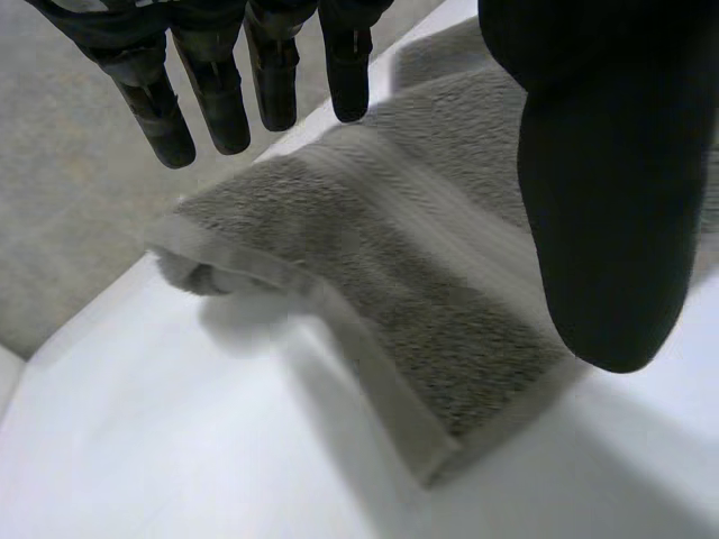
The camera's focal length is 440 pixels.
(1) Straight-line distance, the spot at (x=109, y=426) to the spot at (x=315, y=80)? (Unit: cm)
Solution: 60.6 cm.
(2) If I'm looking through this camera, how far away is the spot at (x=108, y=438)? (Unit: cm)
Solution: 32.3 cm.
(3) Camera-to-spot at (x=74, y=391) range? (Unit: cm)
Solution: 43.6 cm.
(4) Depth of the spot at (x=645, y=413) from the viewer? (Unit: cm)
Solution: 14.3 cm.
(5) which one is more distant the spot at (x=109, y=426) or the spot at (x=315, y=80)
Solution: The spot at (x=315, y=80).
